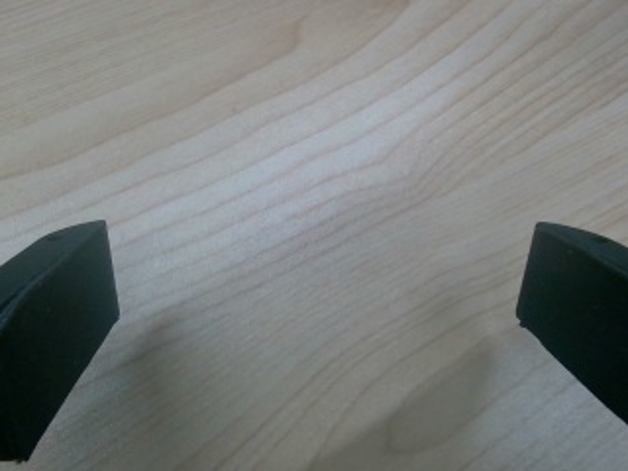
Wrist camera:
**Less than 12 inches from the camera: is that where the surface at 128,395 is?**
Yes.

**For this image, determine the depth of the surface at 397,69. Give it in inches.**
7.5 inches.

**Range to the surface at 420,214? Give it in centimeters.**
15.9 centimeters.

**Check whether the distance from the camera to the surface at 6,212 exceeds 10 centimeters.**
Yes.

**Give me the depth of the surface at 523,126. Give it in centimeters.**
18.1 centimeters.

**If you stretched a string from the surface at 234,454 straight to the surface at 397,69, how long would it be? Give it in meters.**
0.165 meters.

